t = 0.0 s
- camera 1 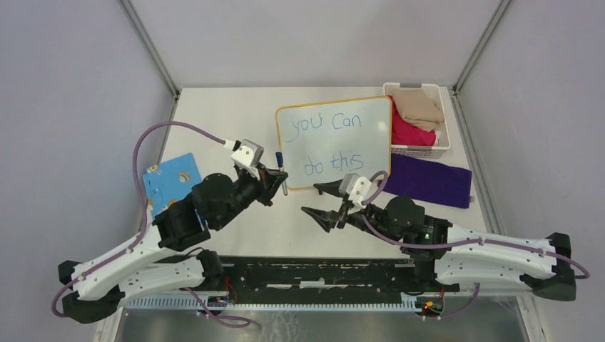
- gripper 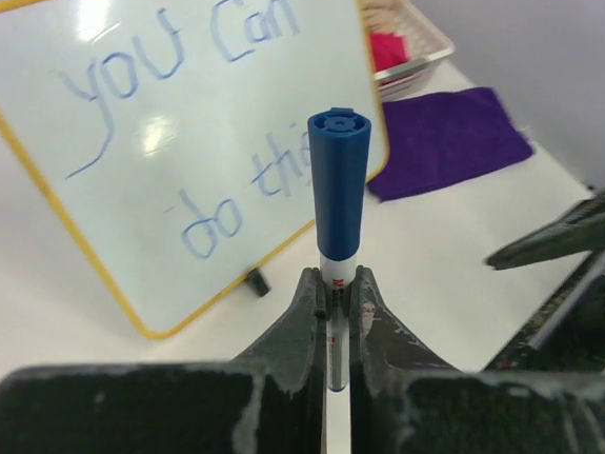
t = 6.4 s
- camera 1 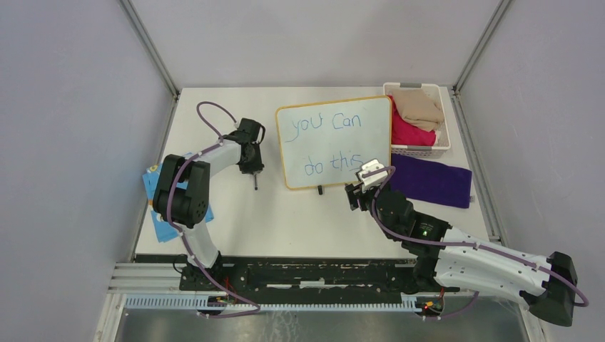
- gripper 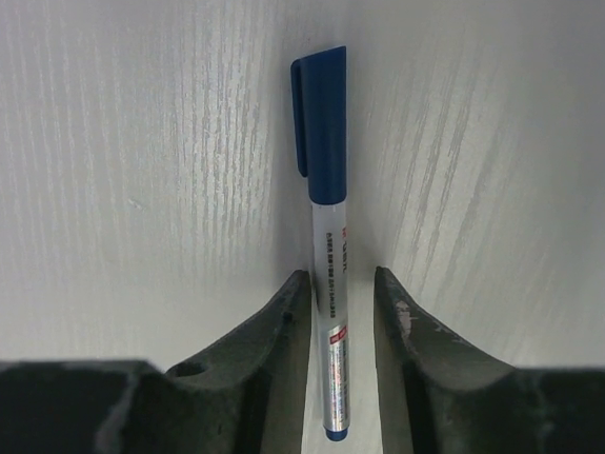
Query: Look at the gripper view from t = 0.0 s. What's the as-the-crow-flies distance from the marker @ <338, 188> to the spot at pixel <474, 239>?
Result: Somewhere around 521 mm.
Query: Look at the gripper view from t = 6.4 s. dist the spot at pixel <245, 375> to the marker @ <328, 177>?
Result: Somewhere around 70 mm.
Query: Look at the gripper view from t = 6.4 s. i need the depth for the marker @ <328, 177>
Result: Approximately 127 mm.
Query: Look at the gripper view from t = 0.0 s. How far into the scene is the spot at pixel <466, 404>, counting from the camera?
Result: Depth: 32 mm.
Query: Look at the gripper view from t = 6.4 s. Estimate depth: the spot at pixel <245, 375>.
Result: 69 mm, roughly.
